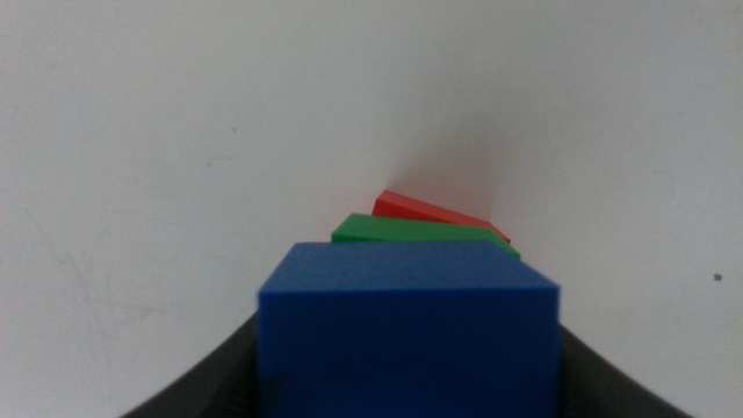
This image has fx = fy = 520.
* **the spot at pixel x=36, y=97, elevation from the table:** 0.0 cm
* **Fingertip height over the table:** 11.2 cm
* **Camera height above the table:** 23.0 cm
